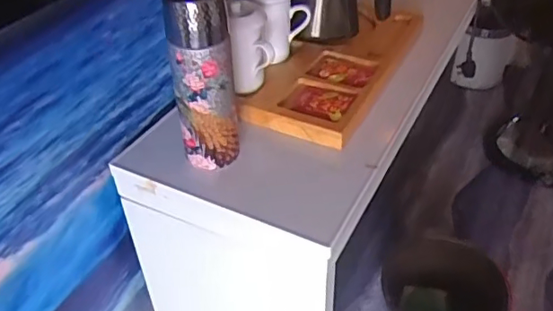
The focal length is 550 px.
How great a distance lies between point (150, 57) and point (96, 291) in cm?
33.3

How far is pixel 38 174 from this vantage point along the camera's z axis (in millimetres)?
618

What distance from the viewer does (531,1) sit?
1288 mm

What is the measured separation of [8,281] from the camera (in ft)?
2.078

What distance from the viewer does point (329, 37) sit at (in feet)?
2.848

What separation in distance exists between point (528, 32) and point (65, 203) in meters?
1.067

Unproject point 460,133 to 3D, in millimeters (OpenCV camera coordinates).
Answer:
(572, -67, 1685)

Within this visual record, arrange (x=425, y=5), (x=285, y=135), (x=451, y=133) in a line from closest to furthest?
(x=285, y=135)
(x=425, y=5)
(x=451, y=133)

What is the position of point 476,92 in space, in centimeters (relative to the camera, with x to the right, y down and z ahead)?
(65.5, -20.6, 176.8)

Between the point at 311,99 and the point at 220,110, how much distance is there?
6.33 inches

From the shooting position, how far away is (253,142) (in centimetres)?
75.5

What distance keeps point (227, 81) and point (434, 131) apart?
3.956ft

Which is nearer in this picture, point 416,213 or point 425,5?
point 425,5

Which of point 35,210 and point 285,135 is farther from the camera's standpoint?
point 285,135

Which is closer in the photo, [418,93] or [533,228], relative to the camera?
[418,93]

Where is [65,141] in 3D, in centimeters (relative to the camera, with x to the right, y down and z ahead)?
(-23.6, -1.6, 63.9)

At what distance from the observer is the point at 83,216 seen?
2.351ft

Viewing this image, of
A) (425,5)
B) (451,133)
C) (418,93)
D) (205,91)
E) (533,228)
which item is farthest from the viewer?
(451,133)

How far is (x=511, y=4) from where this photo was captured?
4.301ft

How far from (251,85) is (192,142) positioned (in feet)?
0.465

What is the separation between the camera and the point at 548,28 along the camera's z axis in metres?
1.253

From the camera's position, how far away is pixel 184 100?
617mm

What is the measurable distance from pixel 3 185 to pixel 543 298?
1180 millimetres
